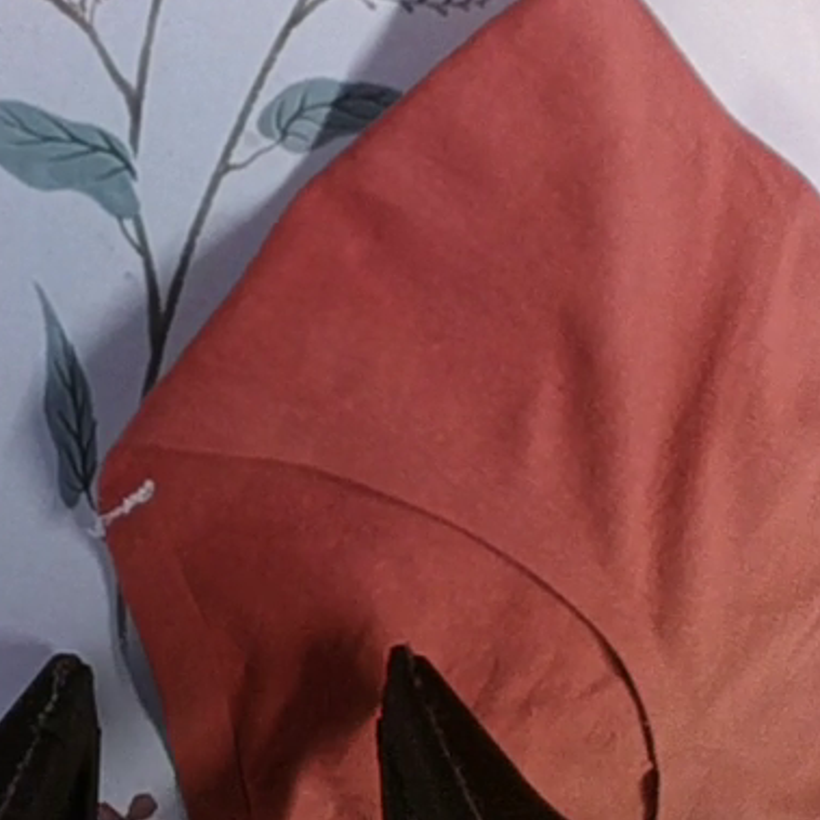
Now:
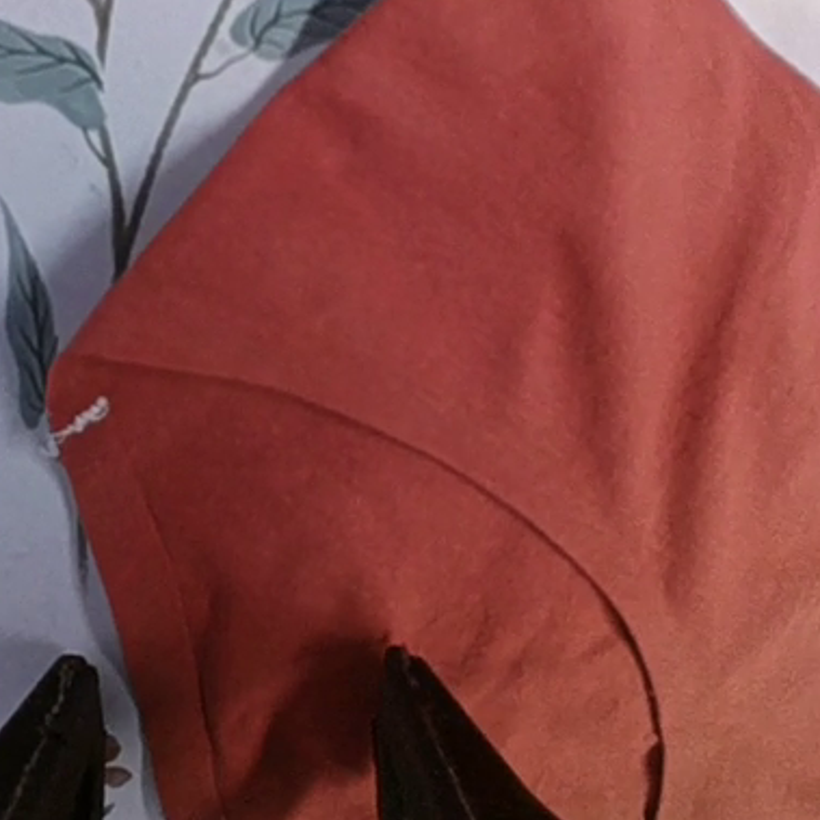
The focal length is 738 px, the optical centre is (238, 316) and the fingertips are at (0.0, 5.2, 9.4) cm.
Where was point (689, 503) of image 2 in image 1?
[676, 550]
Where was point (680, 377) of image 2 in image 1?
[667, 437]
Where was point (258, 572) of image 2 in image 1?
[289, 634]
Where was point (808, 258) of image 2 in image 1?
[778, 321]
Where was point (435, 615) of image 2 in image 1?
[451, 665]
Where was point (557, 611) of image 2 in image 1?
[560, 654]
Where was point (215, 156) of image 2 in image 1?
[250, 248]
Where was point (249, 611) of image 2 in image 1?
[281, 670]
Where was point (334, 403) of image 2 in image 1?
[360, 477]
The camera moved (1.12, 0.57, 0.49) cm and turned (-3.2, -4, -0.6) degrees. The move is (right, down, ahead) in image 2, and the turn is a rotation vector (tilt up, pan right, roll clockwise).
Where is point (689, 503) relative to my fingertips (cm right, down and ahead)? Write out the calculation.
In image 1: (676, 550)
Lens distortion: too large to triangulate
Depth by eye ≈ 9.9 cm
Right of the camera ≈ 7.1 cm
Down from the camera ≈ 3.0 cm
From the fingertips = (right, down, depth) − fingertips = (7.1, 3.0, 9.9) − (0.0, 5.2, 9.4) = (7.1, -2.2, 0.5) cm
Between the fingers? no
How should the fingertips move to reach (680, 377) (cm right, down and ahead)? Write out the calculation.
In image 1: (667, 437)
Lens distortion: too large to triangulate
Depth by eye ≈ 9.9 cm
Right of the camera ≈ 6.7 cm
Down from the camera ≈ 0.9 cm
From the fingertips = (right, down, depth) − fingertips = (6.7, 0.9, 9.9) − (0.0, 5.2, 9.4) = (6.7, -4.3, 0.5) cm
Between the fingers? no
